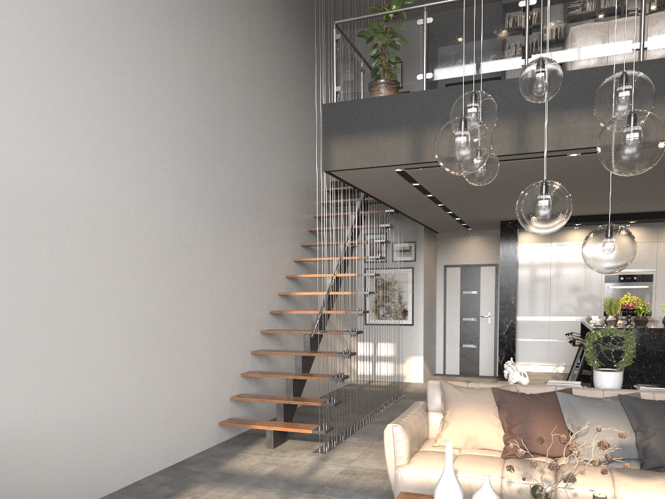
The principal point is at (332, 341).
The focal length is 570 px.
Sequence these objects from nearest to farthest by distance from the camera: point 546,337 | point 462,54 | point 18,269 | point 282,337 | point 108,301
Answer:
point 18,269 → point 108,301 → point 462,54 → point 282,337 → point 546,337

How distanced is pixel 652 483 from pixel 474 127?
2434 millimetres

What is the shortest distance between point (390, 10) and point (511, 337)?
5.31m

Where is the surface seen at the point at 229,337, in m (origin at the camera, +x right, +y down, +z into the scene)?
(-1.09, -0.05, 6.01)

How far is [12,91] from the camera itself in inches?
139

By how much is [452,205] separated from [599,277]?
305cm

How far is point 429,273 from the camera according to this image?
10056 millimetres

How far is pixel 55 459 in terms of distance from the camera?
389 cm

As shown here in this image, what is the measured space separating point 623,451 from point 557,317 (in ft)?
18.5

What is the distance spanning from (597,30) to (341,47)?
6.96 feet

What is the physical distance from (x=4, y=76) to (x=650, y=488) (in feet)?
15.1

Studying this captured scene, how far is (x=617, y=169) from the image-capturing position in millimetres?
2147

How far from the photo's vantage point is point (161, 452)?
498 centimetres

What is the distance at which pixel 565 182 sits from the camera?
587 cm

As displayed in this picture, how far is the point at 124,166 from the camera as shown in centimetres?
446

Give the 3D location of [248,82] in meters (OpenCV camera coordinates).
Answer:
(-0.93, -2.86, 6.27)

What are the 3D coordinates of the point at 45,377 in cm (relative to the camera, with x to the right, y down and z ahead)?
(-192, 24, 380)

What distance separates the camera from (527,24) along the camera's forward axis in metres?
4.58

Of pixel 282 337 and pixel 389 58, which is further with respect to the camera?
pixel 282 337

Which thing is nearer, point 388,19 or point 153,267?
point 153,267

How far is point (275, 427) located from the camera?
221 inches

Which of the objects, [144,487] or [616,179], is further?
[616,179]

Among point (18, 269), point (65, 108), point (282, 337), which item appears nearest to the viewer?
point (18, 269)
